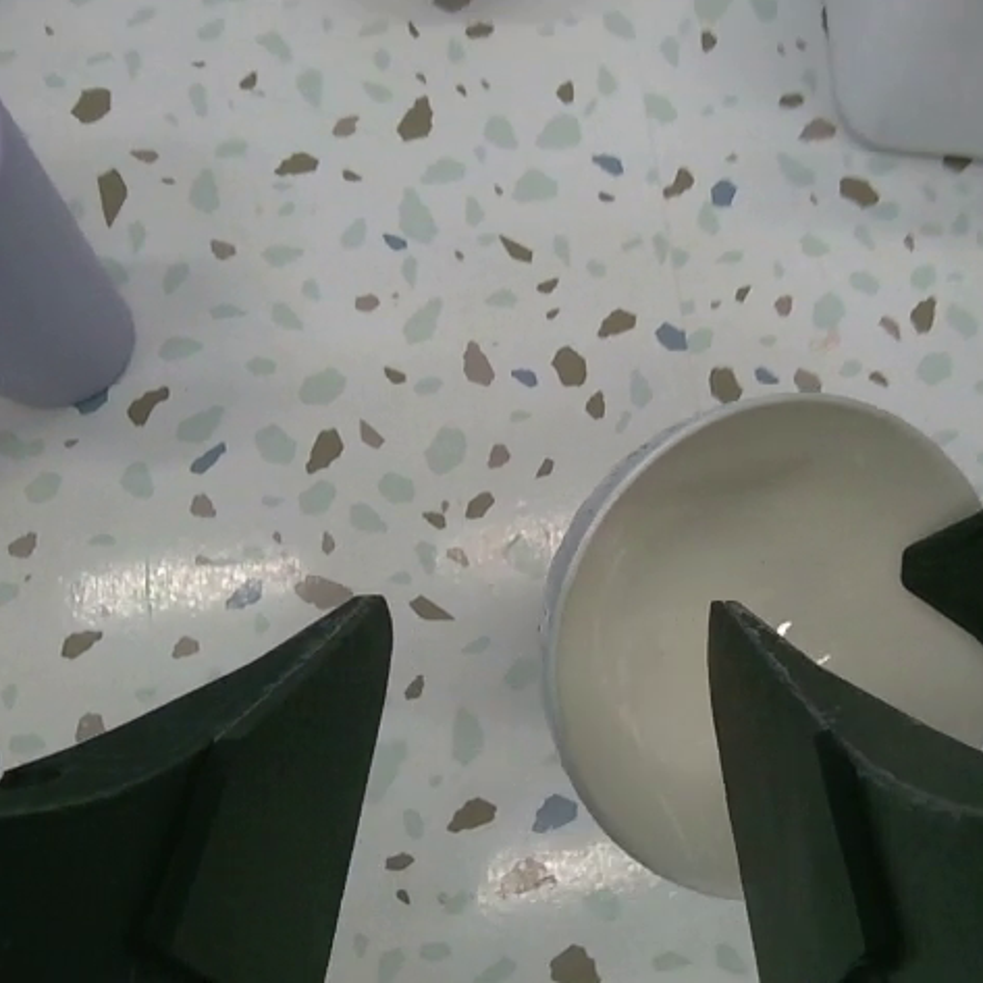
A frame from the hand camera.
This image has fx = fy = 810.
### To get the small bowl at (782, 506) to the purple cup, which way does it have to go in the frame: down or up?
Up.

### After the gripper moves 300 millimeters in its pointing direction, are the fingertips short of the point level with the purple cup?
No.

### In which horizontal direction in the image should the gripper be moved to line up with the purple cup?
Left.

